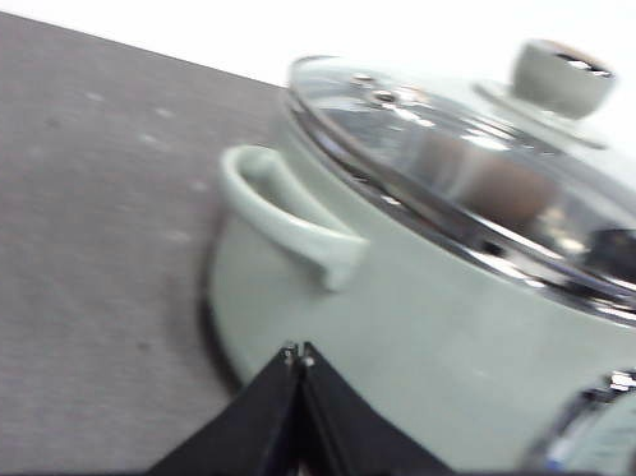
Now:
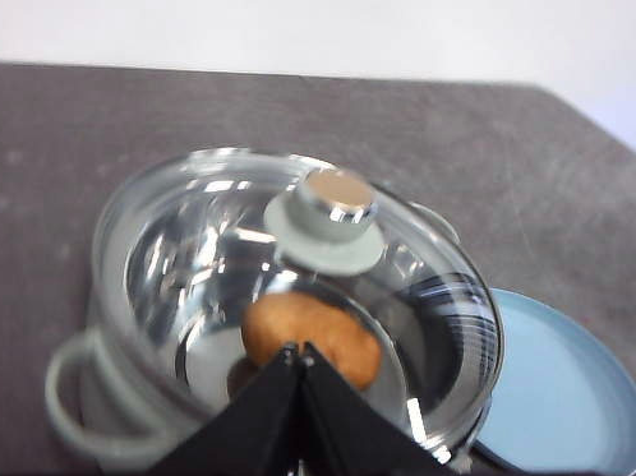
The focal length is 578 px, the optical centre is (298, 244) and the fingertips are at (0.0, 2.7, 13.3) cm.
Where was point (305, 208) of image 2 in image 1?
[536, 58]
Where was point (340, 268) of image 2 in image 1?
[564, 129]
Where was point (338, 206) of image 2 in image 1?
[578, 57]
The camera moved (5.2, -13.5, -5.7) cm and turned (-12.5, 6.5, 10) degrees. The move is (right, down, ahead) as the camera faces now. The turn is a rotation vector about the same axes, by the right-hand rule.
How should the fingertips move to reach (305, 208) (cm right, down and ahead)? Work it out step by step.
In image 1: (536, 58)
Lens distortion: small
Without the rotation = (536, 58) rotated by (12.5, -6.5, -10) degrees = (434, -121)
Parallax in y = -121 - 208 = -329 px
Pixels from centre = -121 - 244 = -365 px
Depth = (focal length · move down - pixels from centre · move ahead) / parallax = (578 · (-13.5) - (-365) · (-5.7)) / (-329) = (-7803 - 2080.5) / (-329) = -9883.5 / (-329) = 30.0 cm
Right of the camera = (x - centre x) · depth / focal length = (305 - 298) · 30.0 / 578 = 0.4 cm
Down from the camera = (y - centre y) · depth / focal length = (208 - 244) · 30.0 / 578 = -1.9 cm
From the fingertips = (right, down, depth) - fingertips = (0.4, -1.9, 30.0) - (0.0, 2.7, 13.3) = (0.4, -4.6, 16.7) cm
If I closed now, would that point be between the fingertips? no
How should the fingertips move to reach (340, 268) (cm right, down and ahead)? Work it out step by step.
In image 1: (564, 129)
Lens distortion: small
Without the rotation = (564, 129) rotated by (12.5, -6.5, -10) degrees = (470, -43)
Parallax in y = -43 - 268 = -311 px
Pixels from centre = -43 - 244 = -287 px
Depth = (focal length · move down - pixels from centre · move ahead) / parallax = (578 · (-13.5) - (-287) · (-5.7)) / (-311) = (-7803 - 1635.9) / (-311) = -9438.9 / (-311) = 30.4 cm
Right of the camera = (x - centre x) · depth / focal length = (340 - 298) · 30.4 / 578 = 2.2 cm
Down from the camera = (y - centre y) · depth / focal length = (268 - 244) · 30.4 / 578 = 1.3 cm
From the fingertips = (right, down, depth) - fingertips = (2.2, 1.3, 30.4) - (0.0, 2.7, 13.3) = (2.2, -1.4, 17.1) cm
If I closed now, would that point be between the fingertips? no
